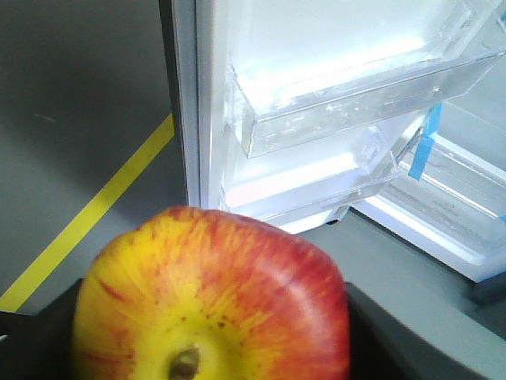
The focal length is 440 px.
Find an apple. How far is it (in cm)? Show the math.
Position in the image: (211, 321)
Endpoints: (74, 319), (347, 319)
Size in pixels = 347 − 74 = 273 px
Real size ≈ 6.1 cm
Distance = focal length × real size / size in pixels = 440 × 6.1 / 273 = 9.8 cm
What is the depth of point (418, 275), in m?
1.123
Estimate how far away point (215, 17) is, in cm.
34.9
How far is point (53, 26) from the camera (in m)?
1.459
